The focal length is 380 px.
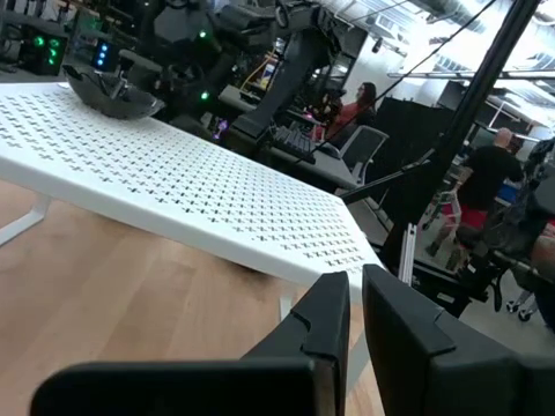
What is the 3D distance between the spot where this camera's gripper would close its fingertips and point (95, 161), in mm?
194

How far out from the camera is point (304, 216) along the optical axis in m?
0.324

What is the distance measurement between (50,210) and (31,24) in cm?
357.9

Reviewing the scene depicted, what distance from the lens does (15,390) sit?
24.7 centimetres

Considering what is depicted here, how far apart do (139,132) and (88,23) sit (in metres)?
3.635

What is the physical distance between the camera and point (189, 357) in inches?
12.71

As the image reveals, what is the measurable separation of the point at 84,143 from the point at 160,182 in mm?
56

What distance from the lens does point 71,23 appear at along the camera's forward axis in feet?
10.765

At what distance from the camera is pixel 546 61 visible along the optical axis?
11.700 feet

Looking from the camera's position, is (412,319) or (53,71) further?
(53,71)

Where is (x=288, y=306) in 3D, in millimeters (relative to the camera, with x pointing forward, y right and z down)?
(452, 14, 119)

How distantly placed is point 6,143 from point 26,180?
2.9 cm

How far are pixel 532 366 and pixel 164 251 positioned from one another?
1.489ft

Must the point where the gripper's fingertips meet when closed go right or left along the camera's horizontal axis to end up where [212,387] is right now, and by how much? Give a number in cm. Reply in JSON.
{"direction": "left", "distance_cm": 2.8}

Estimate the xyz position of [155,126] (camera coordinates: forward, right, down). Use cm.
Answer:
(38.1, -11.8, -8.0)

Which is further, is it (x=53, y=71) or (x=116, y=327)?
(x=53, y=71)

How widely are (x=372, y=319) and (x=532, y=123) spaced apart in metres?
5.019

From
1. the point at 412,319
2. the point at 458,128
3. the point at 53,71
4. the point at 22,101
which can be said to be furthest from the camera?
the point at 53,71

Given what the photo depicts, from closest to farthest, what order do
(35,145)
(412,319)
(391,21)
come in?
(412,319) → (35,145) → (391,21)

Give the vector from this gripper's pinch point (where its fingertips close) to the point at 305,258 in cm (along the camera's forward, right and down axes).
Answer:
(13.6, -0.2, 1.3)

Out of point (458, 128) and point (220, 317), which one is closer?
point (220, 317)

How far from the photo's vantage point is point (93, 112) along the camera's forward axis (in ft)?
1.106

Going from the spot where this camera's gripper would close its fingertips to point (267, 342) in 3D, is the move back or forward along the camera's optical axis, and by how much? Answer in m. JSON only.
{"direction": "back", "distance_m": 0.043}

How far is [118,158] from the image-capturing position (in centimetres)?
26.2

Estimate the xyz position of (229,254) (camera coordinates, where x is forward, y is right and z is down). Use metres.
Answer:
(0.225, -0.028, 0.028)

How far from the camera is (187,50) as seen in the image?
499mm

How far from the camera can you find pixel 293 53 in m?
0.691
